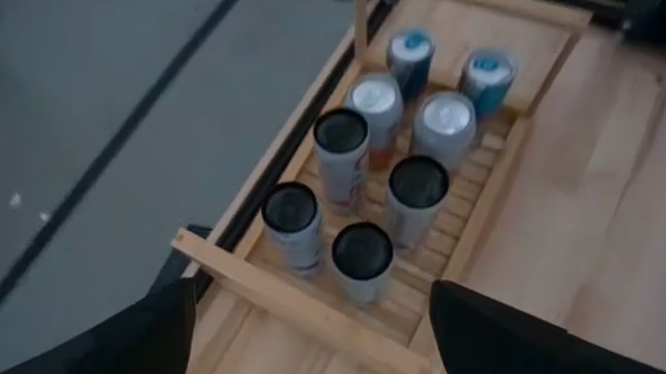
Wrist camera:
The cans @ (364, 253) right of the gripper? Yes
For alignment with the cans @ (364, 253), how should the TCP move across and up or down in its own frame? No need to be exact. Right: 6 cm / down: 9 cm
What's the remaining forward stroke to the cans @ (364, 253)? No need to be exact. 25 cm
